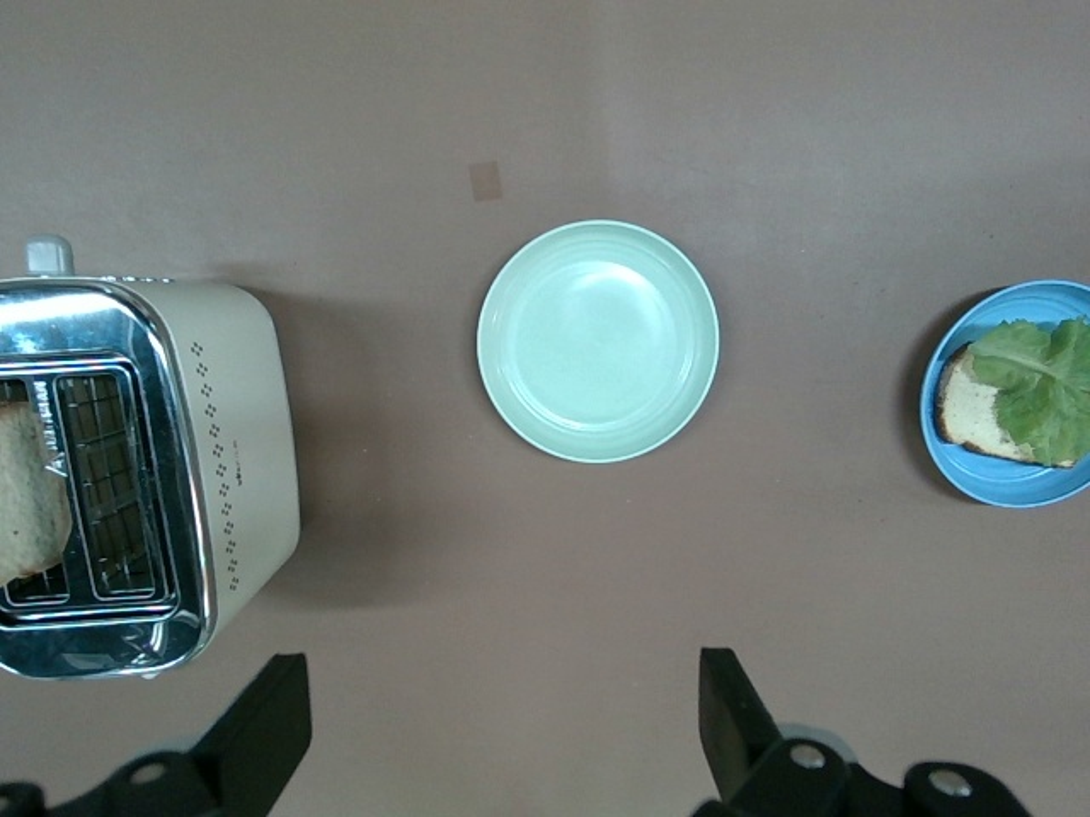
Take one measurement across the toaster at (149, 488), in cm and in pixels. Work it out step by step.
True size ~ 25.2 cm
Edge pixels: (149, 279), (149, 678)
Size in pixels = 678 - 279 = 399 px
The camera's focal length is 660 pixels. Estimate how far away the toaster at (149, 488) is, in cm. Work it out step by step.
Distance = focal length * true size / size in pixels = 660 * 25.2 / 399 = 41.7 cm
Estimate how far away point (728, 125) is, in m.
0.54
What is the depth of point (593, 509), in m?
0.59
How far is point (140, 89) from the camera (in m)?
0.52
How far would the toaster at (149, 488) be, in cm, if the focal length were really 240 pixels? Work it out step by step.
Distance = focal length * true size / size in pixels = 240 * 25.2 / 399 = 15.2 cm
